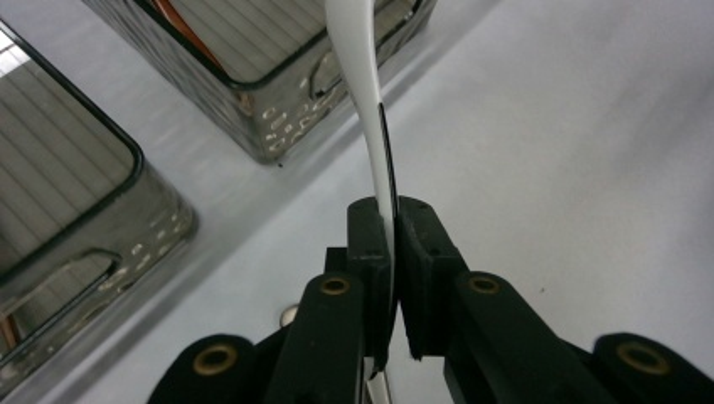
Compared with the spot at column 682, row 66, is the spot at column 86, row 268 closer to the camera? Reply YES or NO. YES
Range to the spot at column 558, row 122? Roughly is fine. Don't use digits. nine inches
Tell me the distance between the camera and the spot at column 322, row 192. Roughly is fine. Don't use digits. eight inches
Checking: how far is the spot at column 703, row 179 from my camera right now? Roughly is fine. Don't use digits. nine inches
